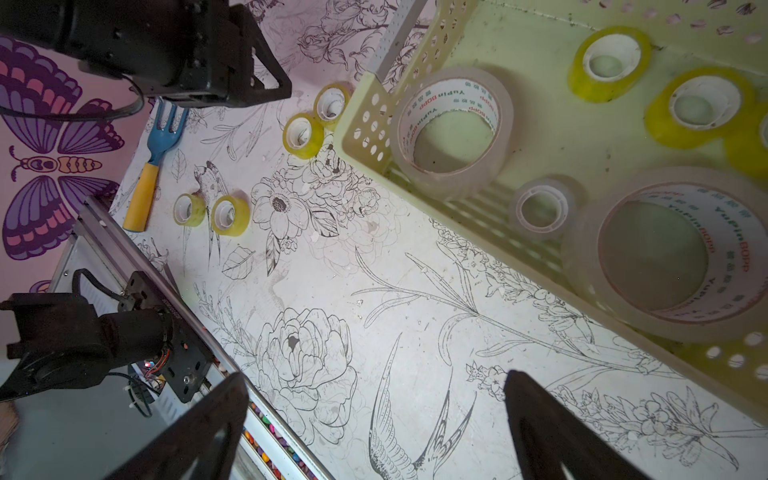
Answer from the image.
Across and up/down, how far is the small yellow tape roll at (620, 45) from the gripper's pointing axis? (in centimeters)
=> In the gripper's own frame, pointing the fingers straight at the small yellow tape roll at (620, 45) calls for a shift of 18.9 cm to the right and 11.8 cm up.
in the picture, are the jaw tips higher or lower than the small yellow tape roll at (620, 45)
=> The jaw tips are lower in the picture.
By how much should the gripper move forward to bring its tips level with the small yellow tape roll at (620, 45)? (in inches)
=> Estimated 7.5 in.
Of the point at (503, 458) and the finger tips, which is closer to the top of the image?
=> The finger tips are nearer the top of the image than the point at (503, 458).
